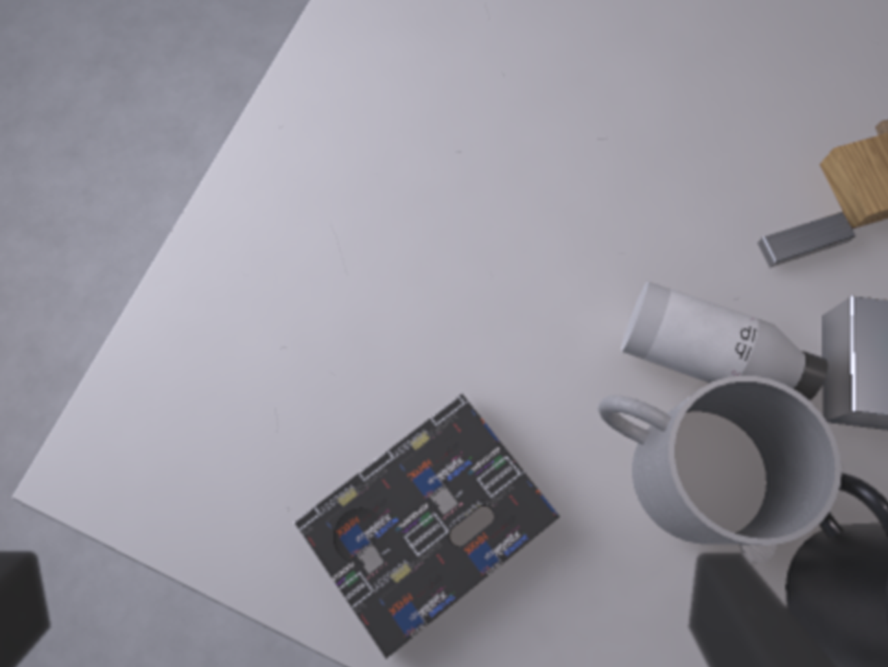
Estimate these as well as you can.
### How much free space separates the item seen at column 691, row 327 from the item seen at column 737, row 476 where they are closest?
Approx. 1.1 centimetres

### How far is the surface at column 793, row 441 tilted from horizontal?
Approx. 90°

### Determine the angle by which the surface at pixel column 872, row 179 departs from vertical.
Approx. 90°

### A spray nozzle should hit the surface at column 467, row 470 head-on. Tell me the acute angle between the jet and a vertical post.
Approx. 0°

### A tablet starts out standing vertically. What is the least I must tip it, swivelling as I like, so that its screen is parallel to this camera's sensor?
Approx. 72°

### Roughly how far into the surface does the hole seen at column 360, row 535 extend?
Approx. 0.3 centimetres

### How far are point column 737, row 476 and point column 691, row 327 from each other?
Approx. 10.4 centimetres

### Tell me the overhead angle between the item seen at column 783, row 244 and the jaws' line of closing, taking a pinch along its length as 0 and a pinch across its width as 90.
Approx. 18°

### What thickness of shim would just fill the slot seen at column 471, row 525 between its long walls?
Approx. 1.3 centimetres

